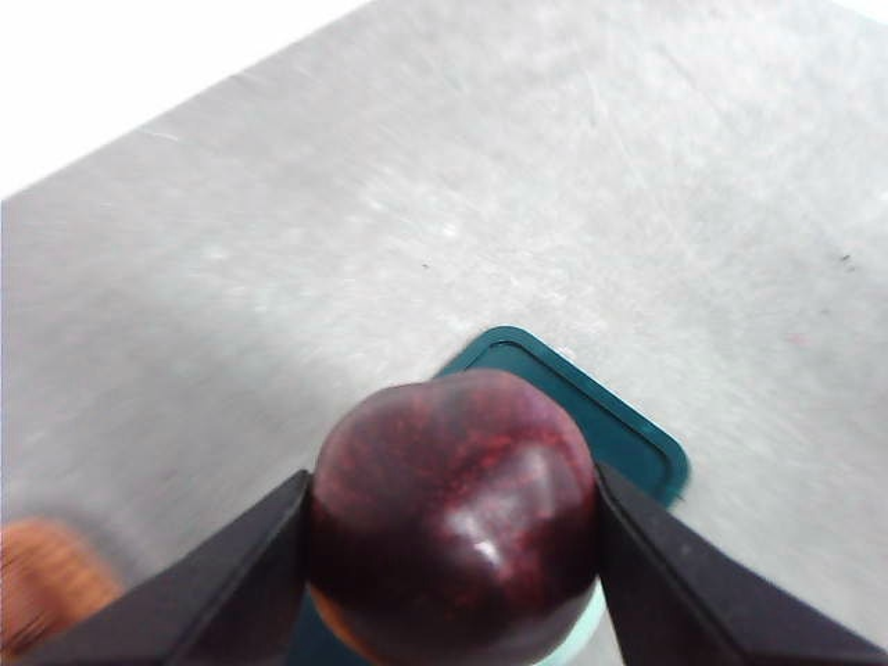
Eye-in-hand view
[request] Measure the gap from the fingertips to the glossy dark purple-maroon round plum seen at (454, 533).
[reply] roughly 26 mm
